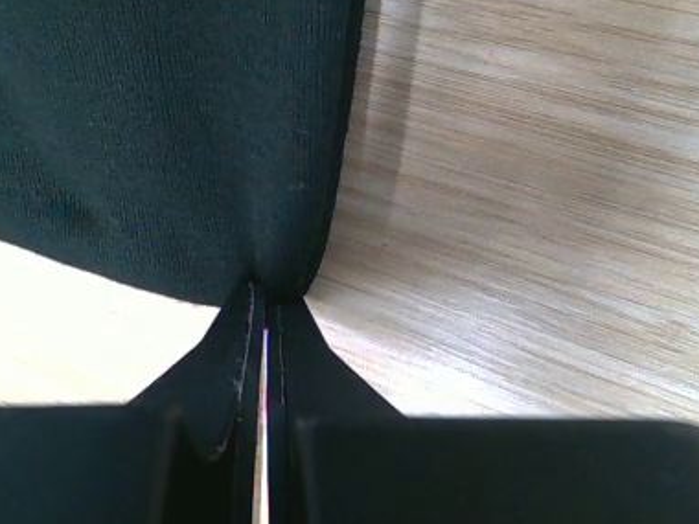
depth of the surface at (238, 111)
Around 13.3 cm

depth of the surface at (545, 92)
Around 11.4 cm

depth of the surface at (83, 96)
Around 14.3 cm

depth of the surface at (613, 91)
Around 11.0 cm

